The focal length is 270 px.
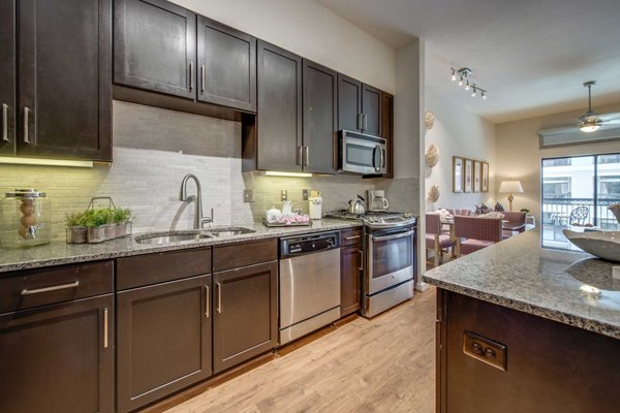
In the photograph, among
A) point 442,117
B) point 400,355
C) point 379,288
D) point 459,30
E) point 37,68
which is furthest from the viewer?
point 442,117

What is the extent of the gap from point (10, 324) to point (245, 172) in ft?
5.57

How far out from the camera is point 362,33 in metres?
3.31

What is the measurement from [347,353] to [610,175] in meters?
7.51

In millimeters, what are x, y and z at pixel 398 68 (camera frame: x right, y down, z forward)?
(1176, -1836, 3592)

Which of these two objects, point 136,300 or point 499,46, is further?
point 499,46

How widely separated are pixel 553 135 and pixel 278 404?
8017mm

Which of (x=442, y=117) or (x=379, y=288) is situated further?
(x=442, y=117)

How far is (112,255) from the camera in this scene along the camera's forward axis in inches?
52.6

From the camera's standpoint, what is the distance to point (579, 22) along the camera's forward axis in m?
3.00

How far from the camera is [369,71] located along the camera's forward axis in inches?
132

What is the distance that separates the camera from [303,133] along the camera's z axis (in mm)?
2529

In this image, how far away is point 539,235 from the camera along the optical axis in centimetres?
173

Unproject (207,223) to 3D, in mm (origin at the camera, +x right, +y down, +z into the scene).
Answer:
(-853, 142, 2240)

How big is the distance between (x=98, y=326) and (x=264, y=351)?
1.04 m

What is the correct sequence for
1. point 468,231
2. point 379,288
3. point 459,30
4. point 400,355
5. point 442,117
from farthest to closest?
point 442,117
point 468,231
point 459,30
point 379,288
point 400,355

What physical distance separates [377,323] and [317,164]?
162 cm

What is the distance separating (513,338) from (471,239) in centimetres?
362

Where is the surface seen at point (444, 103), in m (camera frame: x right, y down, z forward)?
(2.71, -2.07, 5.43)

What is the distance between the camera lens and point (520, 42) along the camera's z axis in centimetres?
344

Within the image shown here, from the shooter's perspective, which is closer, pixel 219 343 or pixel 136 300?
pixel 136 300

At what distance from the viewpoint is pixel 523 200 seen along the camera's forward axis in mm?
6809

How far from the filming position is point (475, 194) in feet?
21.2
